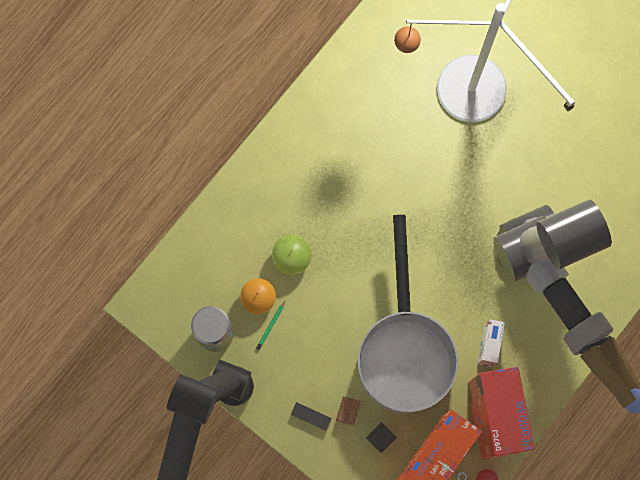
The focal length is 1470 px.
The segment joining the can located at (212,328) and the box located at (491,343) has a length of 0.5 m.
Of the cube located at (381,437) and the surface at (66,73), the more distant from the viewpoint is the surface at (66,73).
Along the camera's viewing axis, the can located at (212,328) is 2.5 m out.
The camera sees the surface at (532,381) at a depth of 2.6 m.
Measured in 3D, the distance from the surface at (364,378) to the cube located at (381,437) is 0.1 m.
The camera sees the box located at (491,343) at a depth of 2.5 m.
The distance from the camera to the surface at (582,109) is 2.7 m.
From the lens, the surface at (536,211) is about 2.5 m away.
